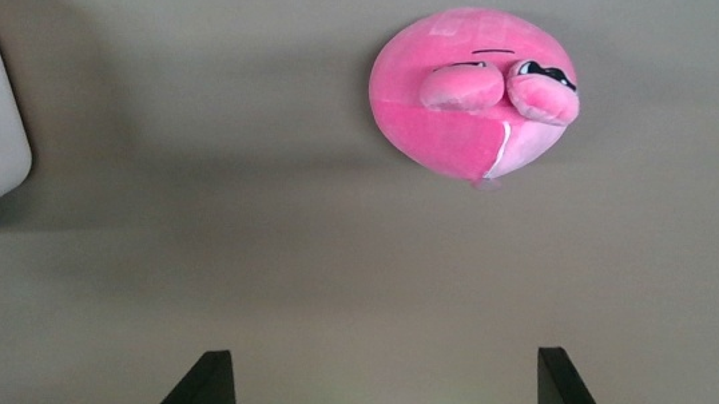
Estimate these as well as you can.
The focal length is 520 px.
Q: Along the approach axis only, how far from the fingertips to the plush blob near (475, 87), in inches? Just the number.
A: 7.8
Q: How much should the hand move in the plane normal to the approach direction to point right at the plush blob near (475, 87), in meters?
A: 0.050 to the right; 0.093 up
